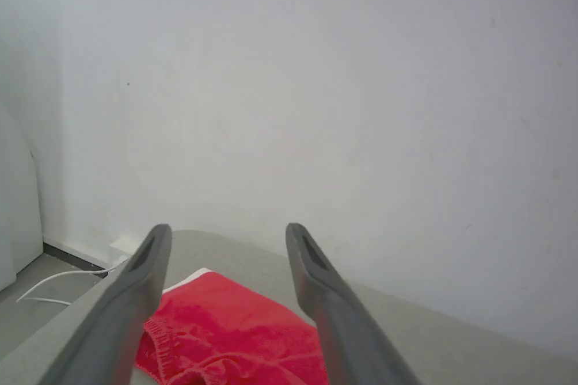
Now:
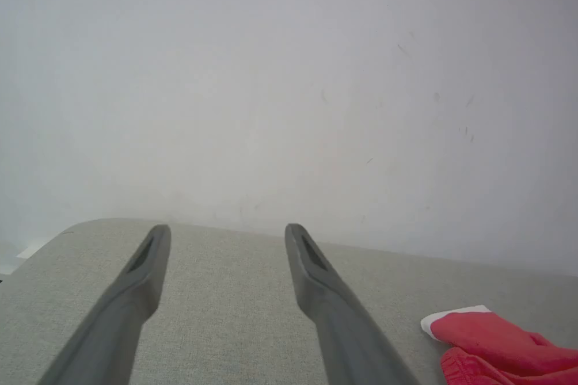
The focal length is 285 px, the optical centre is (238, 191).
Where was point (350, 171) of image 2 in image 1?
[446, 232]
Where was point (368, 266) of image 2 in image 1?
[459, 338]
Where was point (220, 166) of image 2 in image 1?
[310, 202]
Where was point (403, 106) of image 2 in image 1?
[517, 176]
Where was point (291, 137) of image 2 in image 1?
[388, 187]
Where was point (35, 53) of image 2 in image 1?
[169, 78]
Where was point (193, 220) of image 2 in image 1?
[271, 247]
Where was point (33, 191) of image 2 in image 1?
[137, 192]
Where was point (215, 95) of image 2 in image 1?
[319, 136]
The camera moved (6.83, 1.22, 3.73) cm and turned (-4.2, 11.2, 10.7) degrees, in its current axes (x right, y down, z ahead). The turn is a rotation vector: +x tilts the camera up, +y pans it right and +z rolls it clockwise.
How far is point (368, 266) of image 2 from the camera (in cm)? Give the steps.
Same point in image 1: (459, 338)
Lens distortion: too large to triangulate
Depth ≈ 41.7 cm
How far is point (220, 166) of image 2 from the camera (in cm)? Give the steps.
Same point in image 1: (310, 202)
Lens distortion: small
Corrected for the turn = (310, 202) rotated by (4.2, -11.2, -10.7) degrees = (252, 173)
Disparity in x = 252 - 220 = 32 px
Pixels from centre = 252 - 238 = 14 px
Depth = (focal length × move right - pixels from centre × move ahead) / disparity = (285 × 6.83 - 14 × 3.73) / 32 = (1946.55 - 52.22) / 32 = 1894.33 / 32 = 59.2 cm
